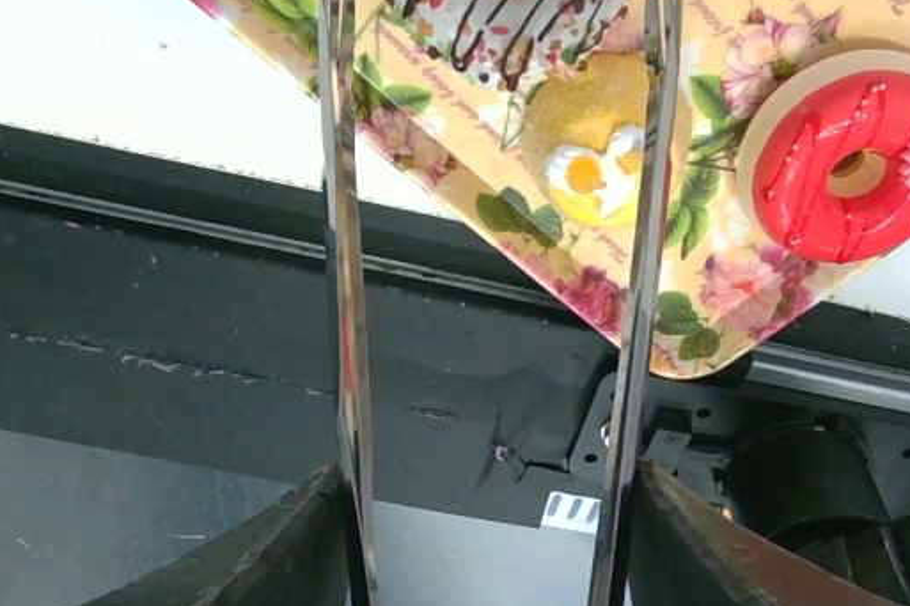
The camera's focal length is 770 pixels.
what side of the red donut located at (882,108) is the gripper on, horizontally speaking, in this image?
left
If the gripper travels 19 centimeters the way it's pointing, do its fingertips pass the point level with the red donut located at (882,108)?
yes
